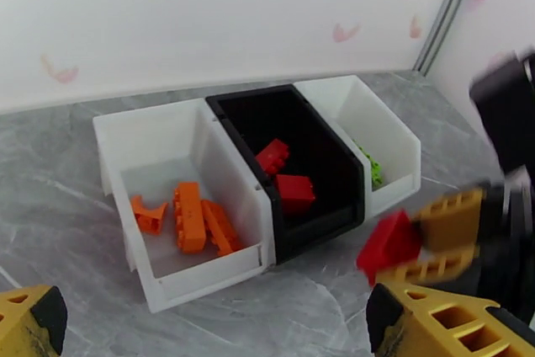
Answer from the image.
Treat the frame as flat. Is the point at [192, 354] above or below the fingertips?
below
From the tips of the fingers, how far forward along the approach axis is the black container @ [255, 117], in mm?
326 mm
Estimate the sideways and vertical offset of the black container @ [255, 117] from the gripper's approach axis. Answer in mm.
44 mm right, 91 mm down
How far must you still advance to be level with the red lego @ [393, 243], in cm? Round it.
7 cm
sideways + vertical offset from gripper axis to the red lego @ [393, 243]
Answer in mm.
101 mm right, 55 mm down
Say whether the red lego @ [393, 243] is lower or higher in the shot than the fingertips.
higher
